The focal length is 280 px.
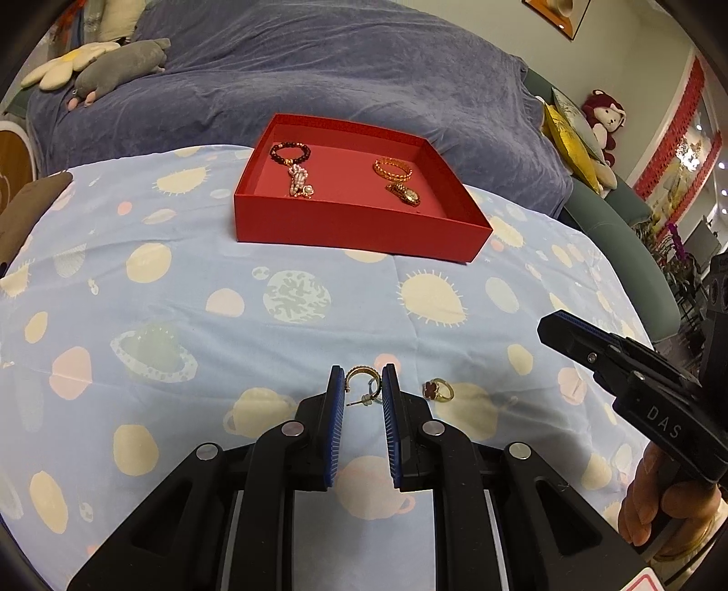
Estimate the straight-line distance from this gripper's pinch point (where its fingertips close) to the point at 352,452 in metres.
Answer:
0.058

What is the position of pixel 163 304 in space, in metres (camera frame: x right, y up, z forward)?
(-0.149, 0.001, 0.169)

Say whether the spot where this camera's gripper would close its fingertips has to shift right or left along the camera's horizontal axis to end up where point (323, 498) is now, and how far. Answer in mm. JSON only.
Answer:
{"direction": "left", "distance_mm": 23}

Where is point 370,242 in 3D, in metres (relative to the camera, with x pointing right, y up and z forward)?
(0.004, 0.057, 0.251)

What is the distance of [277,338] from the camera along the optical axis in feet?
0.606

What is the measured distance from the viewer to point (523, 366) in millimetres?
231

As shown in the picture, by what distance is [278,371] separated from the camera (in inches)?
6.72

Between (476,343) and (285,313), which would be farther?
(476,343)

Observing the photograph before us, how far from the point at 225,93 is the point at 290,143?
485 millimetres

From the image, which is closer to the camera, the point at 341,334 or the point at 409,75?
the point at 341,334

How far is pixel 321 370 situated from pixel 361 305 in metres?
0.065

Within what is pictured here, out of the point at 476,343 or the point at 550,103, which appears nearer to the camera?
the point at 476,343

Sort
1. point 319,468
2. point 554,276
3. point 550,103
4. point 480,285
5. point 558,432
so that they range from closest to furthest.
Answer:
point 319,468
point 558,432
point 480,285
point 554,276
point 550,103

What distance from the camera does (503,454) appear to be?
0.217 ft

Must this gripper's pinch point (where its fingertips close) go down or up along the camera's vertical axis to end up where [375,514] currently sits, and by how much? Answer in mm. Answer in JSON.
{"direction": "down", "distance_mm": 87}

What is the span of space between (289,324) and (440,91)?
121.5 cm

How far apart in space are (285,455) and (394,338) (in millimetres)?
151

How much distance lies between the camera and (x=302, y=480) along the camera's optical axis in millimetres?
67

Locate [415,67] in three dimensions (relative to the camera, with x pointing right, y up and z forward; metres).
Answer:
(0.210, 1.003, 0.855)

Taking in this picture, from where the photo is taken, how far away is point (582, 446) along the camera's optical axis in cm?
19.0

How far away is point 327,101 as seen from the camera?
2.059ft

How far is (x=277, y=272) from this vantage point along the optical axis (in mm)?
216

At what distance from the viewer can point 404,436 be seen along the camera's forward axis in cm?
7.6

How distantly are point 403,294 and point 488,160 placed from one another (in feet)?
2.776

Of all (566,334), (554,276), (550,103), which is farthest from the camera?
(550,103)

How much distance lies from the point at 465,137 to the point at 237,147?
2.448 ft

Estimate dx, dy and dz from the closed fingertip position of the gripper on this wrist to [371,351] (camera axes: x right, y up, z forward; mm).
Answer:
(4, 2, 68)
